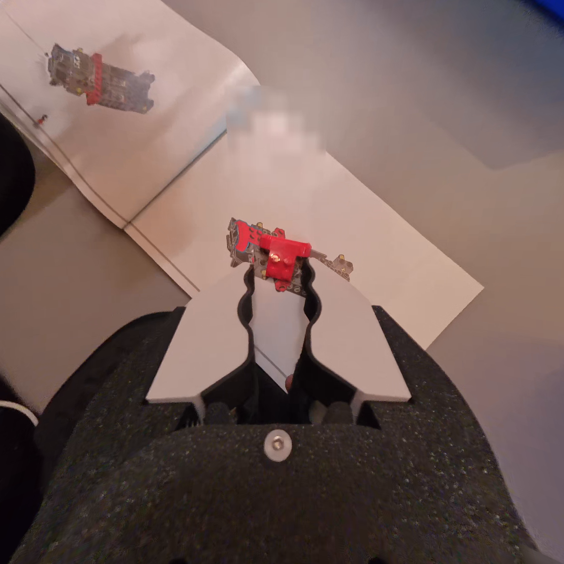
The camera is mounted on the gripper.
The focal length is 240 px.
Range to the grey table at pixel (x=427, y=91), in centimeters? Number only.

15.8

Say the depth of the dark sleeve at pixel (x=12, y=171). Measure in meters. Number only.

0.148

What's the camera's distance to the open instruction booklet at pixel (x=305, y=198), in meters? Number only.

0.151

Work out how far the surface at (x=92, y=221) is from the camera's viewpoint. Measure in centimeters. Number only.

15.5

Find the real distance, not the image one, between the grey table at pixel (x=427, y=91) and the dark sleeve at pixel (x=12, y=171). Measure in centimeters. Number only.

27.2

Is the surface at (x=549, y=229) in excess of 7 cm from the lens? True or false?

True.

